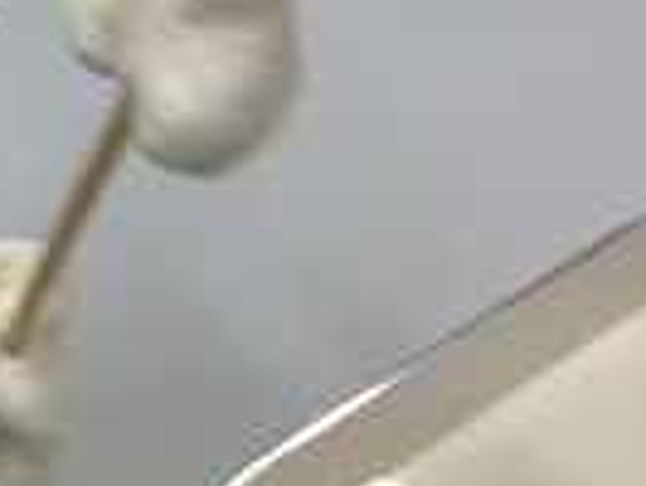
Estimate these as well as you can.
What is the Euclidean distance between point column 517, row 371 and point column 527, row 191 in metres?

0.068 m

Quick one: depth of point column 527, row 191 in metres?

0.283 m

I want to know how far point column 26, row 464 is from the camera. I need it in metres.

0.161 m

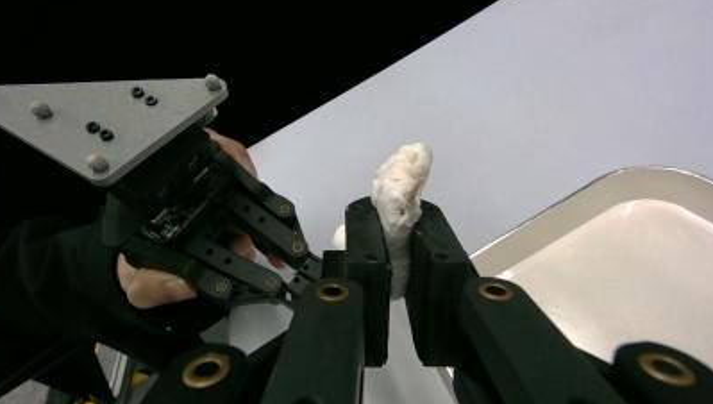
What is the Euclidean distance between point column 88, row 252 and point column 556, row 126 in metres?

0.344 m

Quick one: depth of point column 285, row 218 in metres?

0.193 m

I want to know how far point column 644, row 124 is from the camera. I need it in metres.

0.244 m

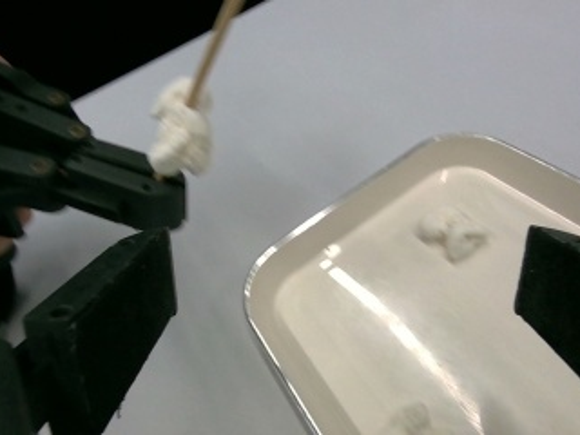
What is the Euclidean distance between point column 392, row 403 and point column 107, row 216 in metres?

0.125 m

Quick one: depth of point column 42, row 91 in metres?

0.160 m

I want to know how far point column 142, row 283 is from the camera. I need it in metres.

0.077 m

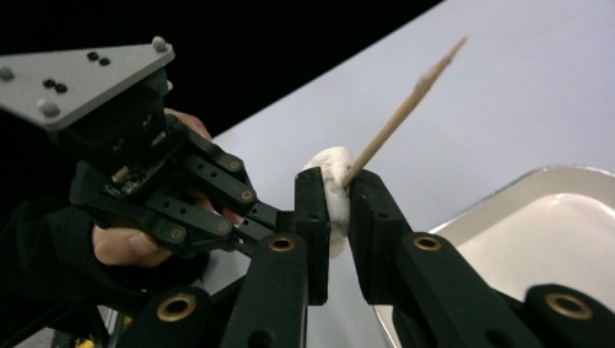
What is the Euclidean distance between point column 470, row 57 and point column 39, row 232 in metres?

0.440 m

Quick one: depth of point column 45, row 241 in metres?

0.256 m

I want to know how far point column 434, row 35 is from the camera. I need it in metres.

0.403 m

